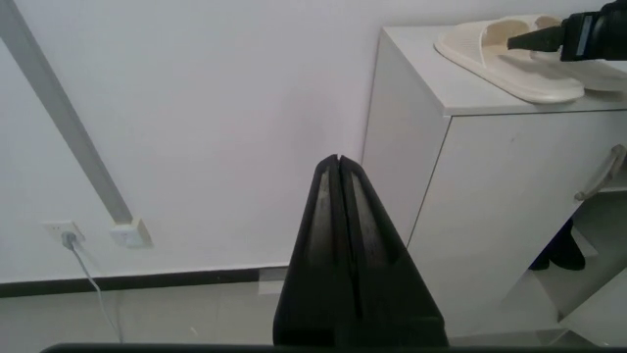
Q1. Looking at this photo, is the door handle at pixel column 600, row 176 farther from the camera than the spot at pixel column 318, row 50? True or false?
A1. false

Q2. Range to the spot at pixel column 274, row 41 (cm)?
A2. 47.7 centimeters

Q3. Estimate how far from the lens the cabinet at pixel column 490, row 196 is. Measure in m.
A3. 0.367 meters

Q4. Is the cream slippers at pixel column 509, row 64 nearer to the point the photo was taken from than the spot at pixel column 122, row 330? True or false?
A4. true

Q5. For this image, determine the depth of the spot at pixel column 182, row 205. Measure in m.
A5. 0.668 meters

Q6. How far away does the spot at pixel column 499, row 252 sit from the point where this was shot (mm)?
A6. 459 millimeters

